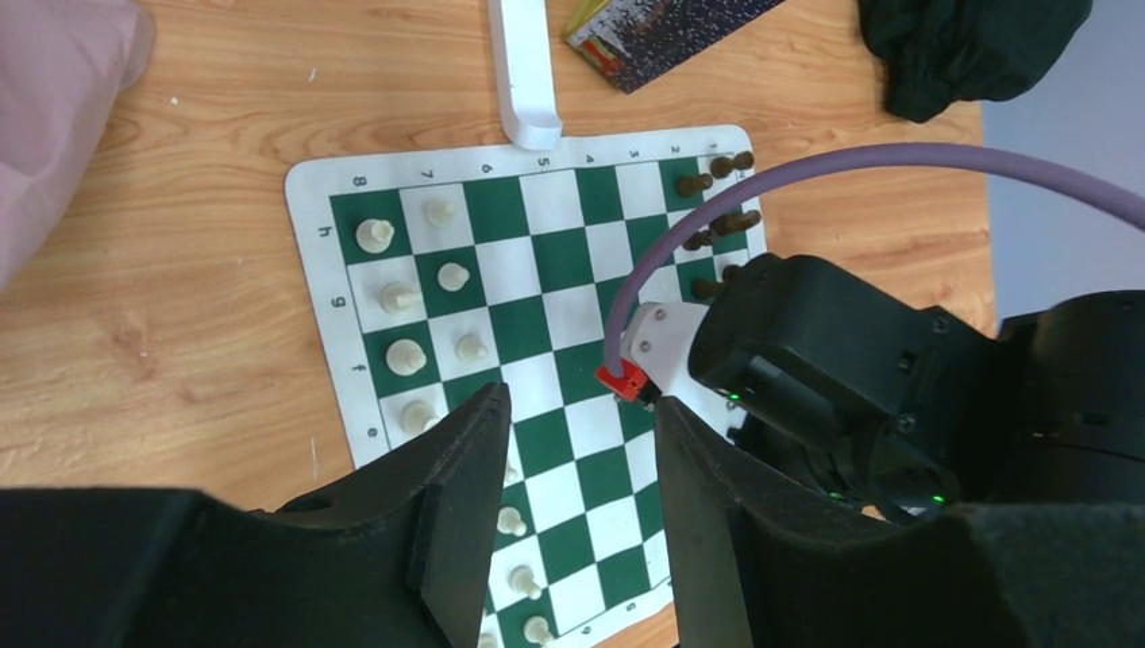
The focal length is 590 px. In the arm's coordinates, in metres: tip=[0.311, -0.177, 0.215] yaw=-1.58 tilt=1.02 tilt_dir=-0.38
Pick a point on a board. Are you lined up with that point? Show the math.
Board: at (566, 209)
Spot straight below the gripper: (402, 373)
Error right in the picture ≈ 0.101 m
Error up in the picture ≈ 0.105 m
Picture right, in the arm's axes = (cos(yaw), sin(yaw)) = (cos(-1.58), sin(-1.58)) = (-0.009, -1.000)
Picture up, in the arm's axes = (-sin(yaw), cos(yaw)) = (1.000, -0.009)
Move = error right * picture right + error up * picture up = 0.101 * (-0.009, -1.000) + 0.105 * (1.000, -0.009) = (0.104, -0.102) m
New position = tip + move = (0.311, -0.177) + (0.104, -0.102) = (0.415, -0.279) m
Distance to move = sqrt(0.104^2 + (-0.102)^2) = 0.146 m
Lined up (within 0.02 m)? 0.146 >= 0.02, so no
